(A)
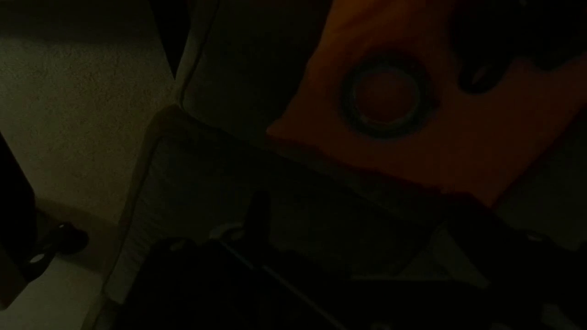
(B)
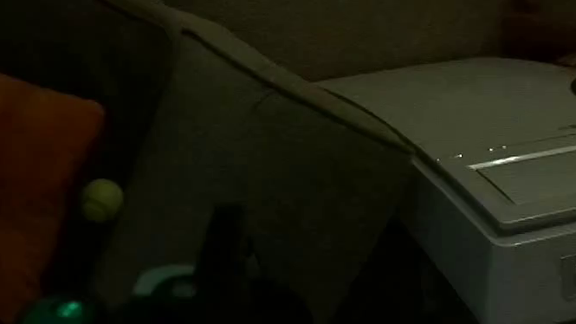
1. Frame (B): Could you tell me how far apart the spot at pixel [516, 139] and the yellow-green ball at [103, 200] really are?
About 54.5cm
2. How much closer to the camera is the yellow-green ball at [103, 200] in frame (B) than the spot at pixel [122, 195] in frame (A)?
31.8cm
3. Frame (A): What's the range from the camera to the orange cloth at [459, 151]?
About 47.1cm
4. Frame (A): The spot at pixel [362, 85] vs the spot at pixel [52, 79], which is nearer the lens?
The spot at pixel [362, 85]
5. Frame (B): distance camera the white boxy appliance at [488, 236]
About 64.2cm
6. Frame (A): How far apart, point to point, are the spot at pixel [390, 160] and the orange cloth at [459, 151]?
About 9.4cm
